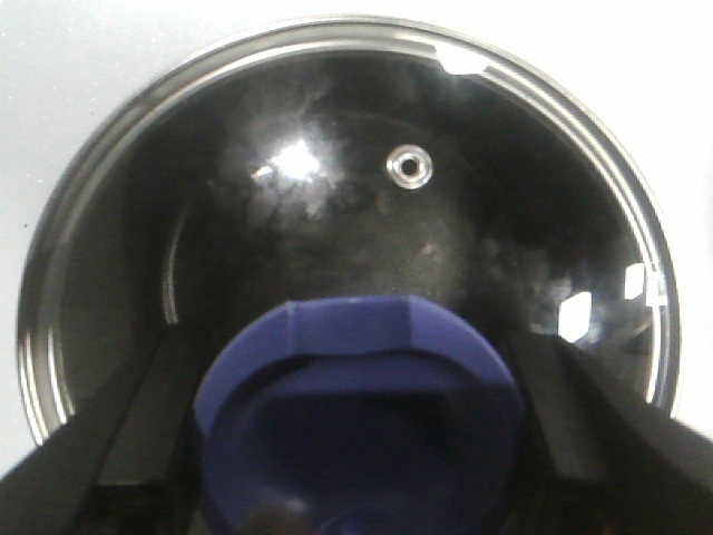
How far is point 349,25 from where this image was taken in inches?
5.41

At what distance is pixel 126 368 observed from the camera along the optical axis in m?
0.094

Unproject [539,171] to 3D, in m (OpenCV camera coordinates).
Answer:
(0.053, -0.021, 0.160)

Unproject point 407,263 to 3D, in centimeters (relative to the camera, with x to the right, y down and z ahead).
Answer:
(2.1, 0.9, 23.0)

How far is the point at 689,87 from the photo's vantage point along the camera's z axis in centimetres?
23.1

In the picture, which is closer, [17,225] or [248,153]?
[248,153]

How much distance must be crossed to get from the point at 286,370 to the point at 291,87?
0.092 metres

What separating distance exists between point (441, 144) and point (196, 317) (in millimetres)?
122

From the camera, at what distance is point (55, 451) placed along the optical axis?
0.075m

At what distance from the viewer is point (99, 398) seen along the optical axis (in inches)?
3.39

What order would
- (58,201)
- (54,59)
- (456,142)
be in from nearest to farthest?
(58,201), (456,142), (54,59)

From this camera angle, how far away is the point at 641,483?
0.075 metres

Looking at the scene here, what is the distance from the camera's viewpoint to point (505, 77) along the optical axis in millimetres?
137

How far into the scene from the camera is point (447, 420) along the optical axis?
8.9cm

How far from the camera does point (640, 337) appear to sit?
15.1 centimetres

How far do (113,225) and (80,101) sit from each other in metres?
0.090

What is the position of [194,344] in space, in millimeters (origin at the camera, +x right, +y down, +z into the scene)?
(-30, 19, 102)

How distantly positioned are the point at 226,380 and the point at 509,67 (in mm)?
102

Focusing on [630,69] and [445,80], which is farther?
[630,69]

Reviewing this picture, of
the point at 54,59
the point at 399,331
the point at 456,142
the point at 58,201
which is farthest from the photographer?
the point at 54,59

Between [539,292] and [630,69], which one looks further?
[630,69]

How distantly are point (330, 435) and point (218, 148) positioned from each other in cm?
12.0

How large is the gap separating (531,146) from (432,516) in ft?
0.329
